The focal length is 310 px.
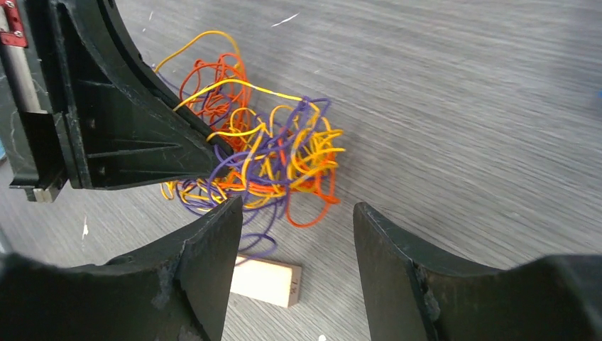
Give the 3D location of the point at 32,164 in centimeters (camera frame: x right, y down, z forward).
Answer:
(-12.6, -0.3, 14.2)

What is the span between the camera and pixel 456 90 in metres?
0.184

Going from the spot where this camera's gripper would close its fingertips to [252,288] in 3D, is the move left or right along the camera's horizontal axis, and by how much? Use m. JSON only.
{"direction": "left", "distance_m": 0.031}

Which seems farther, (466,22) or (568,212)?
(466,22)

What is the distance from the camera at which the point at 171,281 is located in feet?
0.230

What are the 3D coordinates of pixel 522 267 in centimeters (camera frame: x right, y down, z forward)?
(3.0, 1.3, 4.1)

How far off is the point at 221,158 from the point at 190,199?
0.087 meters

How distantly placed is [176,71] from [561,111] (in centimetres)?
30.7

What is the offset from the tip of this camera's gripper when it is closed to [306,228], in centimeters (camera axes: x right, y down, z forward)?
(0.5, 2.2, 6.1)

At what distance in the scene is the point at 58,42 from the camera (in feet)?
0.413

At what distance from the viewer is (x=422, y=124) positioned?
189 millimetres

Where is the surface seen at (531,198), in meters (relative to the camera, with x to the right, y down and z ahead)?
(0.119, 0.014, 0.158)

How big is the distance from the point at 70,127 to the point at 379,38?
0.192 meters

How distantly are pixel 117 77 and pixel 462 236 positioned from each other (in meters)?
0.194

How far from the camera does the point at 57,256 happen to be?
33.5cm

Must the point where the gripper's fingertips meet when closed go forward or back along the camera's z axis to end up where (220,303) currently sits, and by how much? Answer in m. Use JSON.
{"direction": "back", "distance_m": 0.036}

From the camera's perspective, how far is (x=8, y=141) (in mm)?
134

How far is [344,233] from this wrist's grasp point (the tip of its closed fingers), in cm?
6.2

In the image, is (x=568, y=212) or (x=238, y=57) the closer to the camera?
(x=568, y=212)

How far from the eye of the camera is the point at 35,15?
0.116 m

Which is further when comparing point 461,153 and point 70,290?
point 461,153

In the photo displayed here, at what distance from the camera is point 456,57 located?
7.40 inches

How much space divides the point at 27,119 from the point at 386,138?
0.186m

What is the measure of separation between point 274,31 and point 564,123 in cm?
21.0

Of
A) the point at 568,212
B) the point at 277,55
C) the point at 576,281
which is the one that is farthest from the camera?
the point at 277,55

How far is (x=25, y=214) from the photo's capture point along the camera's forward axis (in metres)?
0.384

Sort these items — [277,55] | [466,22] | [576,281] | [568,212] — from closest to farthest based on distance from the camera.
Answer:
1. [576,281]
2. [568,212]
3. [466,22]
4. [277,55]
